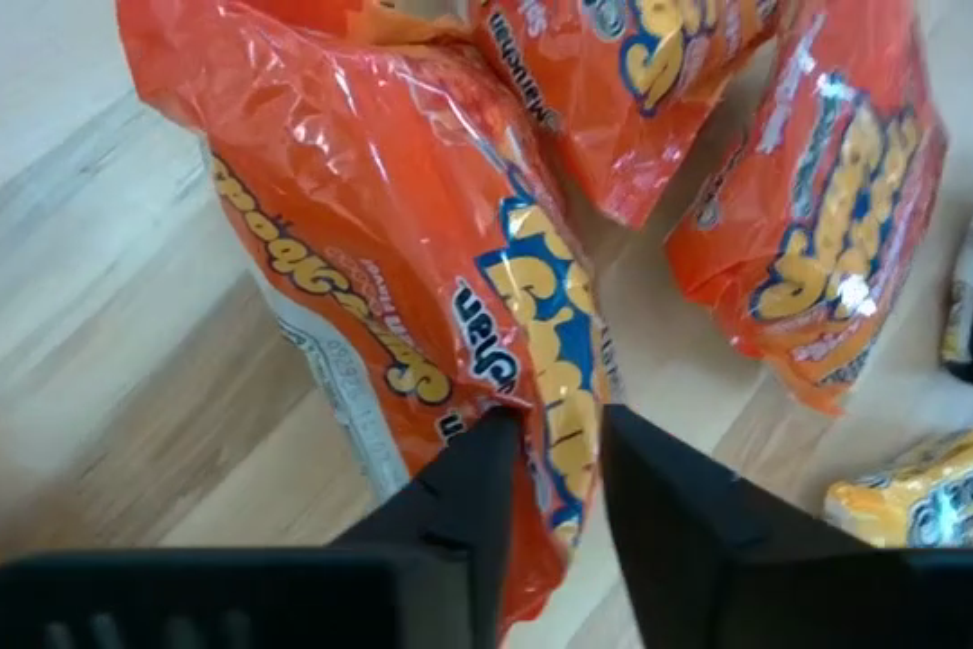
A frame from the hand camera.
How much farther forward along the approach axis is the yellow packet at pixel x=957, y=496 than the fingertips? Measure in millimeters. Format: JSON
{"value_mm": 106}
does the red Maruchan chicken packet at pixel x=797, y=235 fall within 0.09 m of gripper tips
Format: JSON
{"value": false}
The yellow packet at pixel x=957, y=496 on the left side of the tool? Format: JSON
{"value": false}
